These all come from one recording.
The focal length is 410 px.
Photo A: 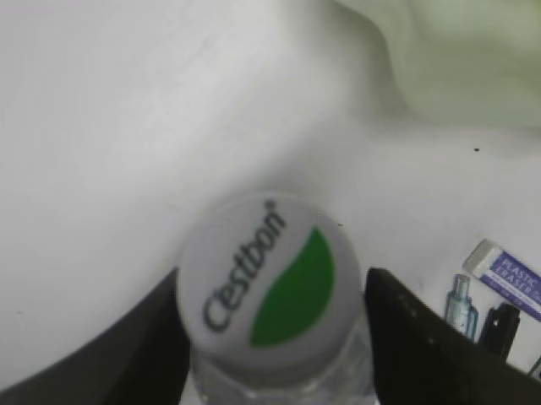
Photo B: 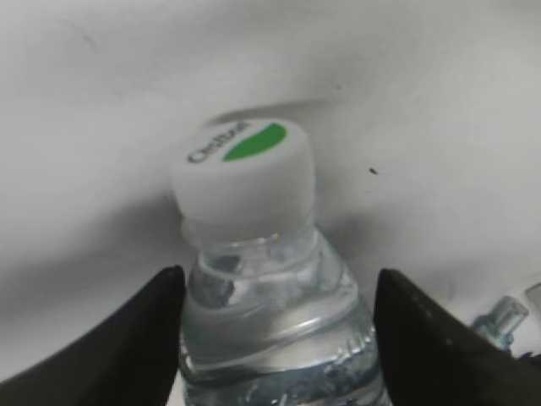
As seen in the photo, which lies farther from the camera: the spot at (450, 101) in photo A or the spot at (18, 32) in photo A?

spot at (18, 32) in photo A

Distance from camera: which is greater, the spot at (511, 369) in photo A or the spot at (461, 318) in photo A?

spot at (461, 318) in photo A

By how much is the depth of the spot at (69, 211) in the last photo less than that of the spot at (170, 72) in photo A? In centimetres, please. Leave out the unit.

6.9

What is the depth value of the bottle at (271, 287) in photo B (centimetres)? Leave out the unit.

10.1

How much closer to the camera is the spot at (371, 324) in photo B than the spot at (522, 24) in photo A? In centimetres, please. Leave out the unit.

8.2

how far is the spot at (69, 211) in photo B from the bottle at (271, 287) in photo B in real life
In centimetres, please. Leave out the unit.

7.1

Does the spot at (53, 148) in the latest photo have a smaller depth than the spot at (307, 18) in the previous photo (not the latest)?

Yes

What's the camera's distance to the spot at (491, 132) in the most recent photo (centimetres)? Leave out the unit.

11.3

